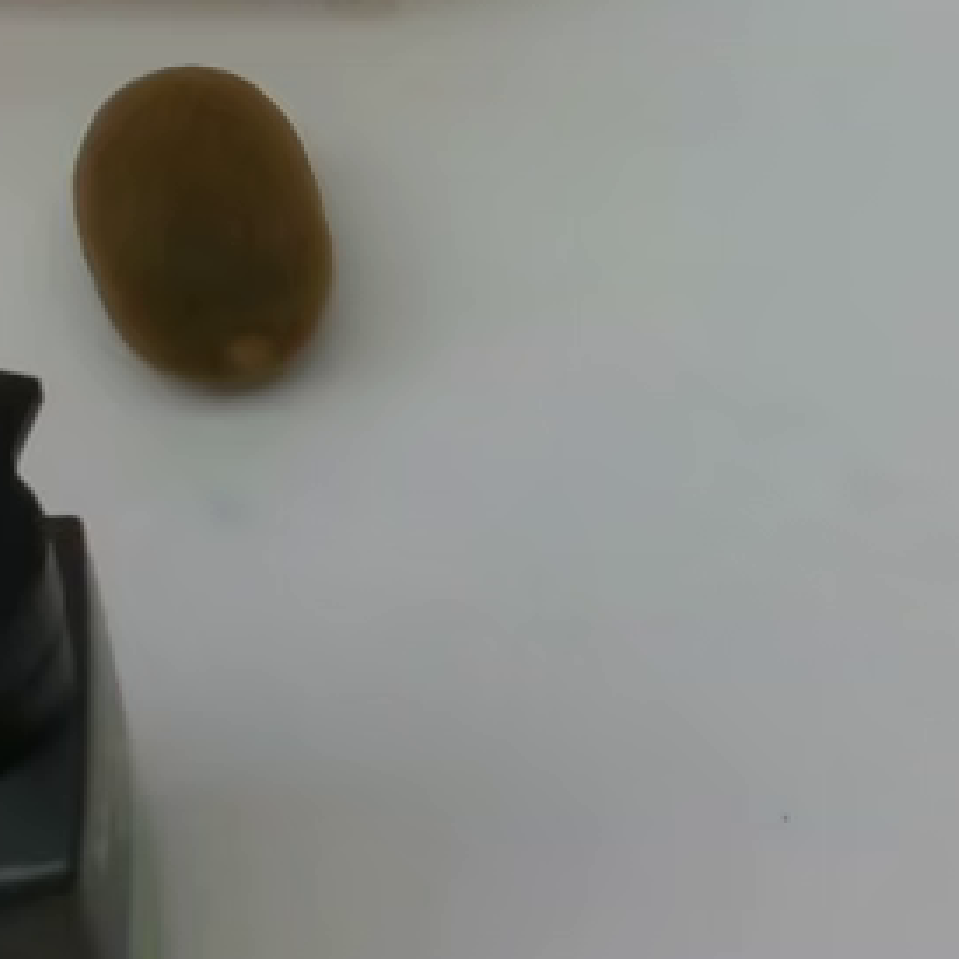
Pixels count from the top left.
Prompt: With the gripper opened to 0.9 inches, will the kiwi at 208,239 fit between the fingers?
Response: no

